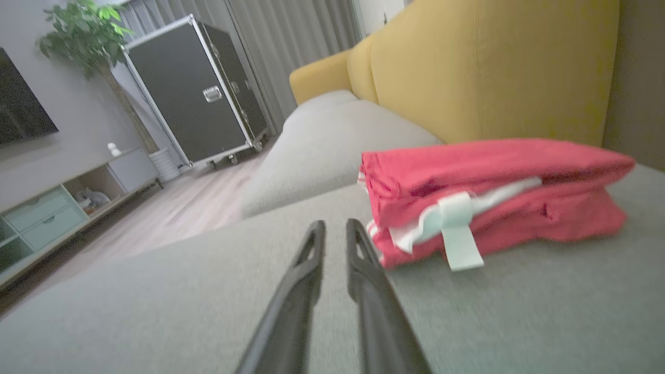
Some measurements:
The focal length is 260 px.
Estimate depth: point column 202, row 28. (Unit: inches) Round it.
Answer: Roughly 85 inches.
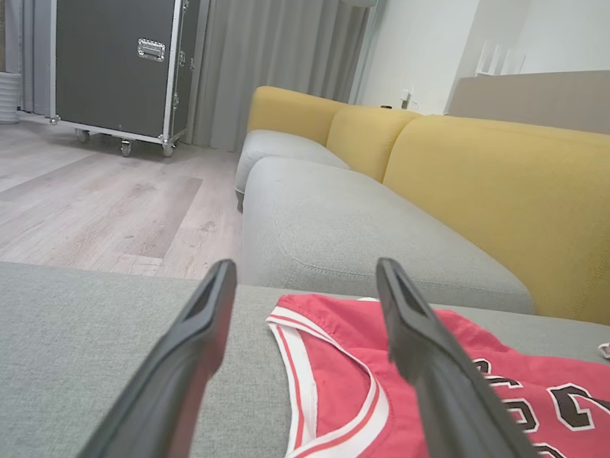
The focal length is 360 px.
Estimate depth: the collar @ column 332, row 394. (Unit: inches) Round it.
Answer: Roughly 10 inches.
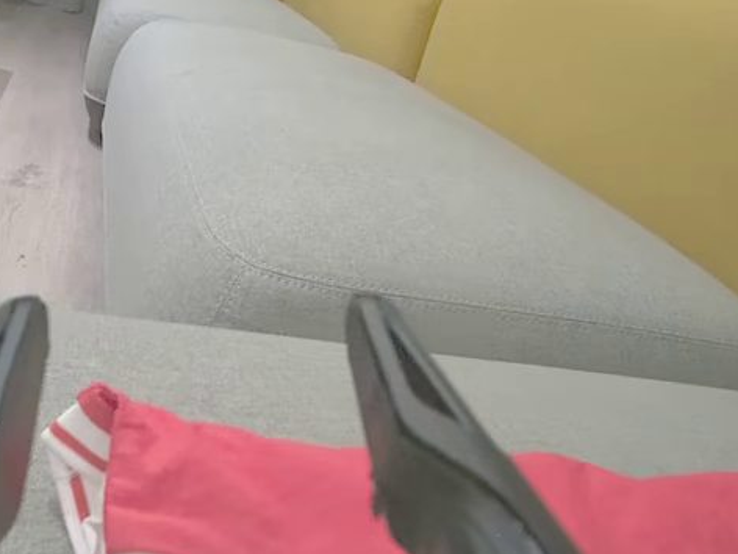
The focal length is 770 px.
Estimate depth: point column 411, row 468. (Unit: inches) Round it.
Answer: Roughly 3 inches.
